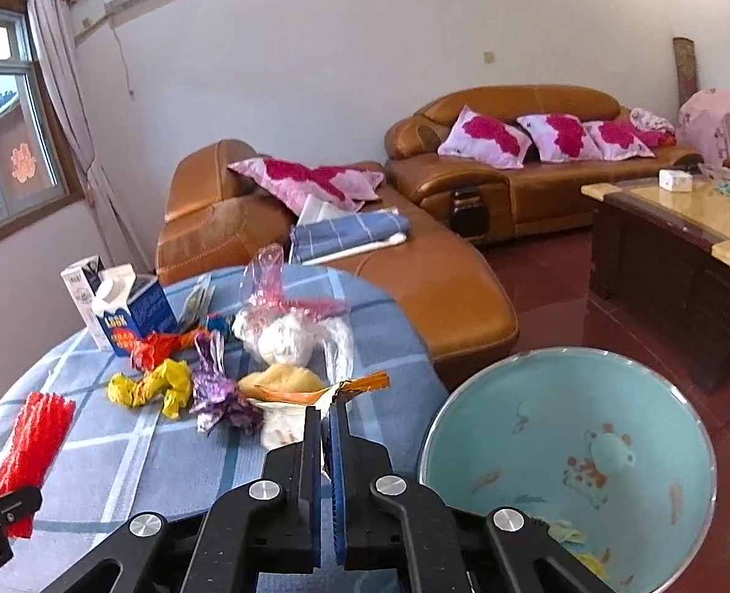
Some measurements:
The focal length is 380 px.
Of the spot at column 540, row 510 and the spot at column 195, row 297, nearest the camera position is the spot at column 540, row 510.
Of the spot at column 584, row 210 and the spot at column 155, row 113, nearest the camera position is the spot at column 584, row 210.
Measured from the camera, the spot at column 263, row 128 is 2.35 m away.
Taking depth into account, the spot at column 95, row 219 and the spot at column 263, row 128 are 1.31 m apart.
